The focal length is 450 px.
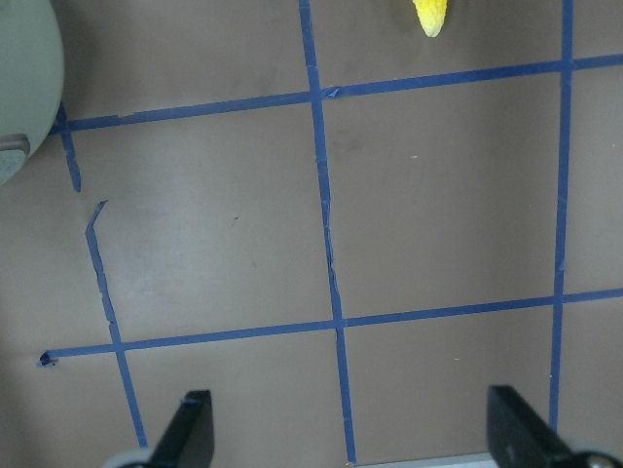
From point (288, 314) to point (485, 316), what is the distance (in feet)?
0.70

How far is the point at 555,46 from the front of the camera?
1.358ft

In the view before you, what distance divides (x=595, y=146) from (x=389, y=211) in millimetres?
208

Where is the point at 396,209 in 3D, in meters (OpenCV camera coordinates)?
(0.084, -0.027, 0.455)

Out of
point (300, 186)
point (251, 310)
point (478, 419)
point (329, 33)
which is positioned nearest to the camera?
point (329, 33)

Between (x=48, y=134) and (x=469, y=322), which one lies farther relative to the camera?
(x=469, y=322)

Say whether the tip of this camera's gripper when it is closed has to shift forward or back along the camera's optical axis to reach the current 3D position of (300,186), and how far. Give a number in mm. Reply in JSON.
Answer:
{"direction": "forward", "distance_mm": 288}

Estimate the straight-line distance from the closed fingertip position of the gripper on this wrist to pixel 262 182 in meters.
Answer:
0.31

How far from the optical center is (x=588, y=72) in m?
0.42

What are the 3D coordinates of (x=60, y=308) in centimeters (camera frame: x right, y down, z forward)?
(-27.0, 7.8, 48.2)

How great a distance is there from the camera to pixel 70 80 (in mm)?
419

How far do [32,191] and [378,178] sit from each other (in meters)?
0.34

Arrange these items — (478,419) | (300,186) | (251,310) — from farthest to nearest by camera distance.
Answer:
(478,419) → (251,310) → (300,186)

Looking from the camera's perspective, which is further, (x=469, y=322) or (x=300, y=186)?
(x=469, y=322)

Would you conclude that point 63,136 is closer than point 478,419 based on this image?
Yes

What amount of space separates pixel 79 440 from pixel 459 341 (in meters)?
0.45

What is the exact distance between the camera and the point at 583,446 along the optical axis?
0.53 m

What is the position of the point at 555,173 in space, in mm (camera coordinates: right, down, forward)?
(240, -62, 446)

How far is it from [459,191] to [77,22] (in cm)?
39.1

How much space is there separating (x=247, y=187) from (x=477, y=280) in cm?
25.8

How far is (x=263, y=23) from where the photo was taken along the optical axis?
1.339ft

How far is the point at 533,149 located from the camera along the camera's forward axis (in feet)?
1.44

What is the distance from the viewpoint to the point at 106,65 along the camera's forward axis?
416 millimetres

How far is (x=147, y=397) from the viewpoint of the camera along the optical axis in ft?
1.68

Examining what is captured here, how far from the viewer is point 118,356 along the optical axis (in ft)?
1.63

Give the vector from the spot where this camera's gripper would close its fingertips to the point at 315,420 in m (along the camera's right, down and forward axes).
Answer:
(-0.009, 0.156, 0.362)

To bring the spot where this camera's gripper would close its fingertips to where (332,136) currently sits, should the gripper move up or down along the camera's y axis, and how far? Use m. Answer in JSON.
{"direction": "up", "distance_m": 0.153}
